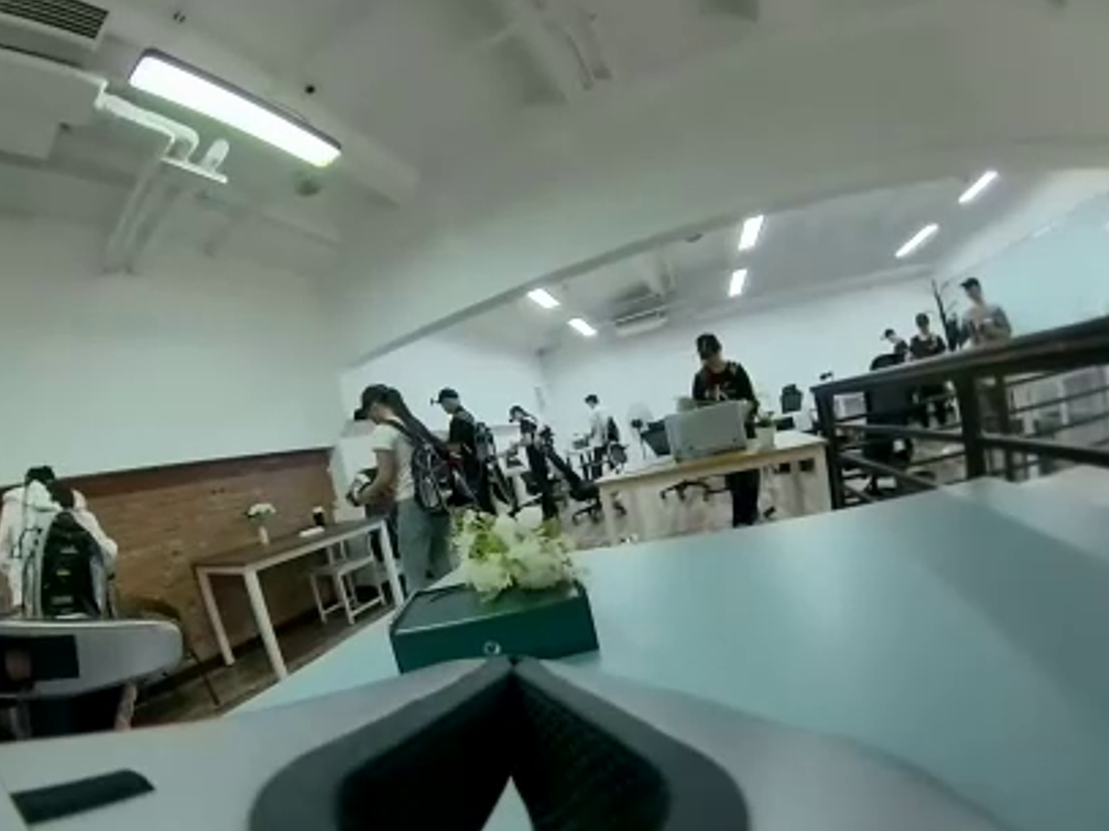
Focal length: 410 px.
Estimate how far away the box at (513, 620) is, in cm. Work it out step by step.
Physical size ≈ 23.0 cm
Edges: (390, 632), (588, 614)
Apparent size = √((588 − 390)² + (632 − 614)²) = 199 px
Distance from the camera = focal length × physical size / apparent size = 410 × 23.0 / 199 = 47.4 cm
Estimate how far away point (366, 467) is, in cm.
364.6
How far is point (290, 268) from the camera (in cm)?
327.5
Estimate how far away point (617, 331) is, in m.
5.579
